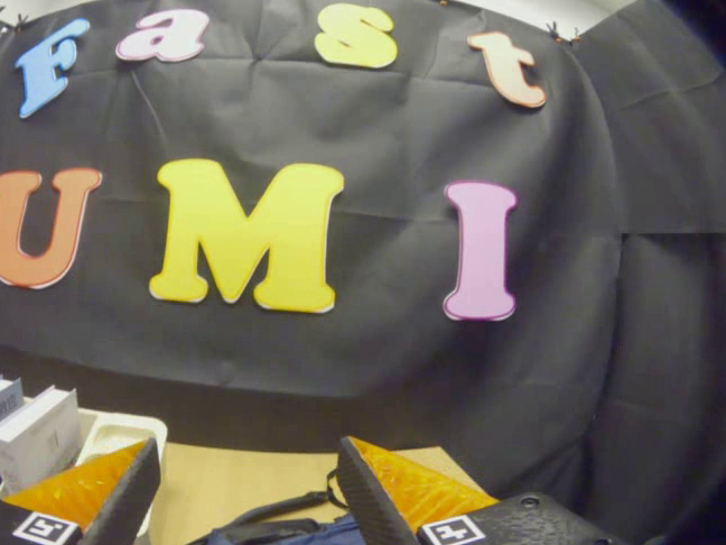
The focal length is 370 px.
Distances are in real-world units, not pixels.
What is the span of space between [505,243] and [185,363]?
725 millimetres

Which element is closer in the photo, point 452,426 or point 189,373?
point 189,373

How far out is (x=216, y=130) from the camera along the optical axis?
2.225 feet

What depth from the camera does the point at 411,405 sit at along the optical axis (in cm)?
72.3

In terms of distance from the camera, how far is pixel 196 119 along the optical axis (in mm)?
673

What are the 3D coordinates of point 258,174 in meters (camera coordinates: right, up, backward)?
(-0.194, 0.225, -0.690)

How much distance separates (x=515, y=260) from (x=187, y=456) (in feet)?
2.797

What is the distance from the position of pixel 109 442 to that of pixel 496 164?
3.165ft

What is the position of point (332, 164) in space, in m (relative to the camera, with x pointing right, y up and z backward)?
(-0.050, 0.247, -0.720)

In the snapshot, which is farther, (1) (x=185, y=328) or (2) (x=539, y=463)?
(2) (x=539, y=463)

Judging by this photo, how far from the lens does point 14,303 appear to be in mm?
570

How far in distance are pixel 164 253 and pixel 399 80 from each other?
2.272ft

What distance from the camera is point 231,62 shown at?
693mm

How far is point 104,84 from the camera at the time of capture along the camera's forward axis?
24.89 inches

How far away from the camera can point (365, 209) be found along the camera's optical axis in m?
0.725

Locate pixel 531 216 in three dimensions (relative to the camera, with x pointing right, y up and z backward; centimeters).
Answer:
(39.8, 15.0, -78.7)

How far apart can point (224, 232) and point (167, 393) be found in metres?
0.388

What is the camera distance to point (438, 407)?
2.406ft

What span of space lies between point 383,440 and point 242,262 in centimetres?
51.2

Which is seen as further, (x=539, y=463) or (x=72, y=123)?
(x=539, y=463)

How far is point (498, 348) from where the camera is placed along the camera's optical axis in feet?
2.443
